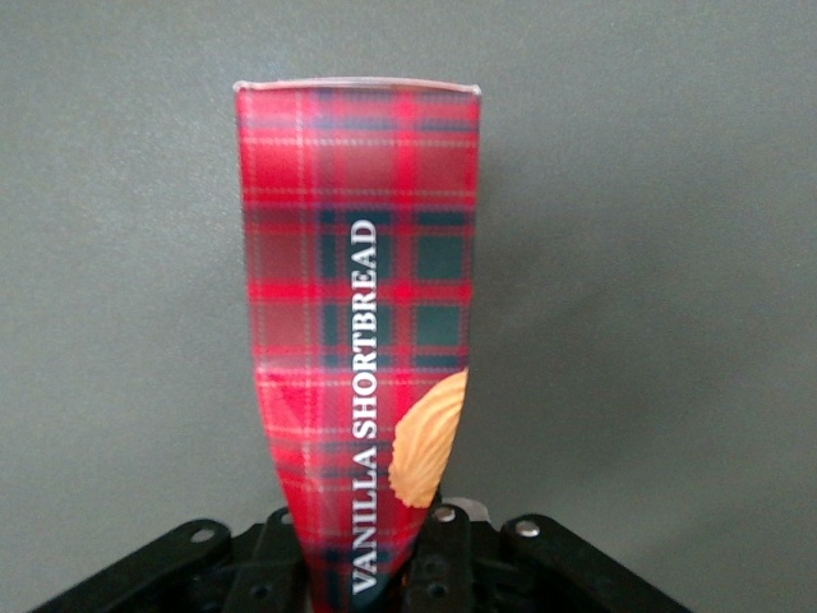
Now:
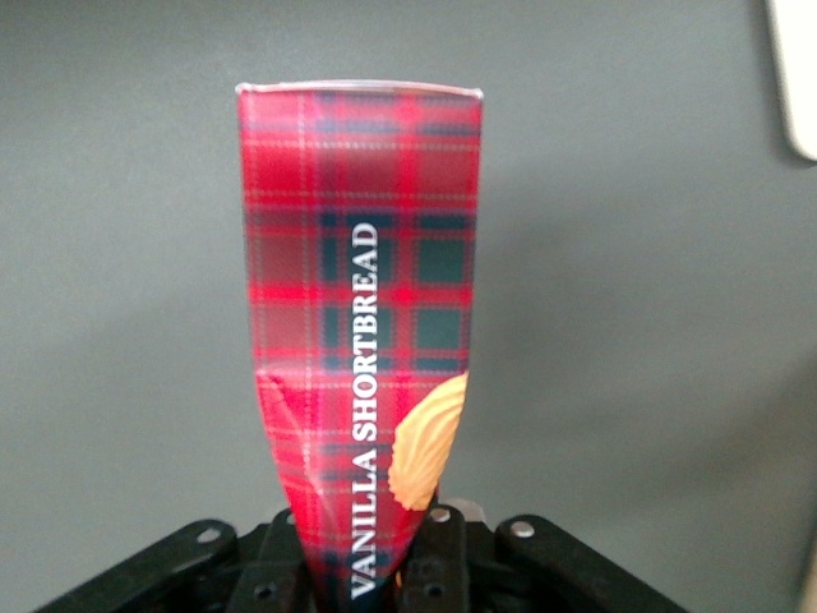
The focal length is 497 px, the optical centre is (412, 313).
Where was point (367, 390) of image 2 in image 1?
moved
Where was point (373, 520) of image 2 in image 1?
moved
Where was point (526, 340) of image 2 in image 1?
[683, 412]
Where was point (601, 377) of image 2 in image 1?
out of view
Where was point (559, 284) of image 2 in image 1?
[742, 284]
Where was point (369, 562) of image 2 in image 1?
moved
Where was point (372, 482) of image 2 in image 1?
moved
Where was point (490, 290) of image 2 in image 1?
[595, 322]
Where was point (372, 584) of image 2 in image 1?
moved
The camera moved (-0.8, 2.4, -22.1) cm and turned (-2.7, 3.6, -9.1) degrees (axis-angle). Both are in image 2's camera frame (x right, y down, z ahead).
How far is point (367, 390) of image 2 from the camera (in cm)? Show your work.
Same point in image 1: it moved, so can't triangulate
Estimated depth: about 9.3 cm
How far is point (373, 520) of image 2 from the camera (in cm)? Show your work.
Same point in image 1: it moved, so can't triangulate
Estimated depth: about 9.6 cm
